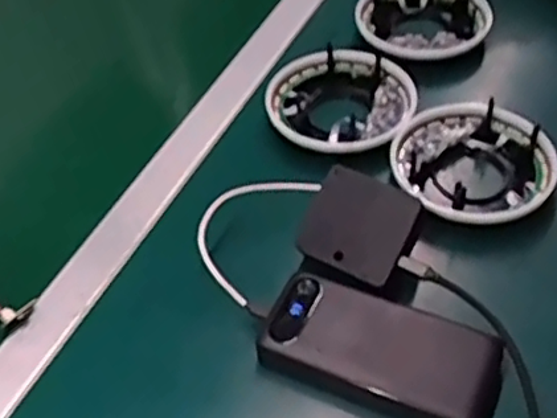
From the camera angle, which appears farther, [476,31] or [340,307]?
[476,31]

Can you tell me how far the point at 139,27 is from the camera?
55.15 inches

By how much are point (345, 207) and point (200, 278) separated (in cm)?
11.9

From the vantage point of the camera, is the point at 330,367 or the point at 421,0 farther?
the point at 421,0

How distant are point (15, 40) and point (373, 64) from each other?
100.2 centimetres

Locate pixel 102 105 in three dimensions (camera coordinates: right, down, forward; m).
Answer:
(-0.334, -0.197, 1.481)

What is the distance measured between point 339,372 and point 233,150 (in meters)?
0.246

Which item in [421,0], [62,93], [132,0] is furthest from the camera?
[62,93]

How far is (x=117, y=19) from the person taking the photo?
1399 mm

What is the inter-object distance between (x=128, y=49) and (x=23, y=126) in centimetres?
30.0

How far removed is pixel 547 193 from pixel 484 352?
0.158 m

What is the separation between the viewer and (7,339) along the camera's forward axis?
0.573 m

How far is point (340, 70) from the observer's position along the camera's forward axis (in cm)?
73.7

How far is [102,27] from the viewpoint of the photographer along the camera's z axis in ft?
4.660

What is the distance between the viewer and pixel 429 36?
29.55 inches

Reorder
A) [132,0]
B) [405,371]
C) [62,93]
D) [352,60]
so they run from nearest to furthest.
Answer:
[405,371] → [352,60] → [132,0] → [62,93]

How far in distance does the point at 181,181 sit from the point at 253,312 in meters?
0.161

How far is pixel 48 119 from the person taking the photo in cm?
153.8

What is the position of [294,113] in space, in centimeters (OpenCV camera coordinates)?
(1.4, -8.3, 67.5)

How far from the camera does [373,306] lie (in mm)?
539

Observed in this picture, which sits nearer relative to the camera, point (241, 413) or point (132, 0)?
point (241, 413)

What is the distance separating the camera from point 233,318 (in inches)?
22.03

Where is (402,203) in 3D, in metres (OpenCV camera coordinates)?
(0.088, -0.004, 0.549)
